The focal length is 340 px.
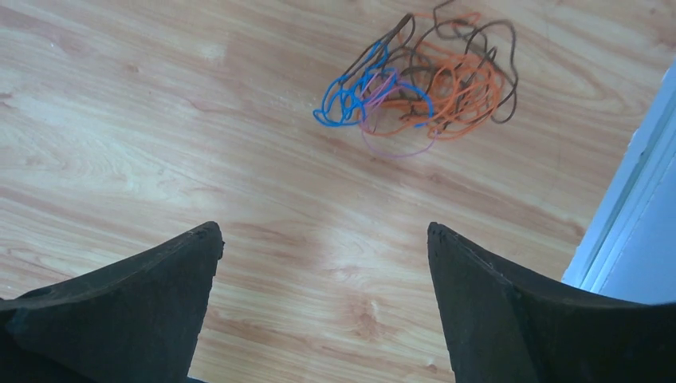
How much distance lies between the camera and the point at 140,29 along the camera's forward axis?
26.5 cm

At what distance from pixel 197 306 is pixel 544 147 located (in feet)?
0.957

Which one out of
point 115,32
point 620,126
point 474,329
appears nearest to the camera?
point 474,329

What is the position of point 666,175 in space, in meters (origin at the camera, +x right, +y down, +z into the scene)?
(0.288, -0.012, 0.295)

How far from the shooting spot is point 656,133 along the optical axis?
0.289 metres

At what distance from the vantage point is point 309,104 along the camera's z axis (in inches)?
10.97

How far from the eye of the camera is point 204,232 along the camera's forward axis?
131mm

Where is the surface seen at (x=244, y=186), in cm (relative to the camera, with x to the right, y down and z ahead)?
(-7.7, -0.3, 29.1)

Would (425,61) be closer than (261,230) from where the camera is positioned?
Yes

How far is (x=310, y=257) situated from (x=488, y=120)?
0.626 ft

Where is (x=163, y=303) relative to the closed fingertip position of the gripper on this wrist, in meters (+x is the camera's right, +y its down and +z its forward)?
(-0.044, 0.015, -0.049)

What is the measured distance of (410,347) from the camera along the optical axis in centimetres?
32.4

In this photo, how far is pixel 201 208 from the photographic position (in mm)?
295

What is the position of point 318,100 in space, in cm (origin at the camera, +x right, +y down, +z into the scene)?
(-1.3, -7.3, 27.8)

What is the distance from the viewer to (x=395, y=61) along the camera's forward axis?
0.894 feet

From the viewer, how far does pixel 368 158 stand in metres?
0.288

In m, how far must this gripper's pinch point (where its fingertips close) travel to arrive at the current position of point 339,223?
0.150

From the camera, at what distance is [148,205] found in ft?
0.962

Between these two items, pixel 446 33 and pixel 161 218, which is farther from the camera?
pixel 161 218

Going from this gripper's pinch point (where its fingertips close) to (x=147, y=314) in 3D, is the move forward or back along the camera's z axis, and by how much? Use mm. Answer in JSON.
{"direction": "back", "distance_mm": 57}

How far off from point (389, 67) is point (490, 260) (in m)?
0.212

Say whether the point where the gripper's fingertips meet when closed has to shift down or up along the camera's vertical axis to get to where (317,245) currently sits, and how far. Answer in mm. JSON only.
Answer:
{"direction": "down", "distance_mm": 31}

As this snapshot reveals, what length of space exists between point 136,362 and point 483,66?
0.291 m

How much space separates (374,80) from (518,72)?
0.118 meters

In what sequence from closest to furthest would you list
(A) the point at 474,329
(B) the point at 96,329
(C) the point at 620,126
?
(B) the point at 96,329, (A) the point at 474,329, (C) the point at 620,126

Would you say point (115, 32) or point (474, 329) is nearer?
point (474, 329)

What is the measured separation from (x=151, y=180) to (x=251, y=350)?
0.181 metres
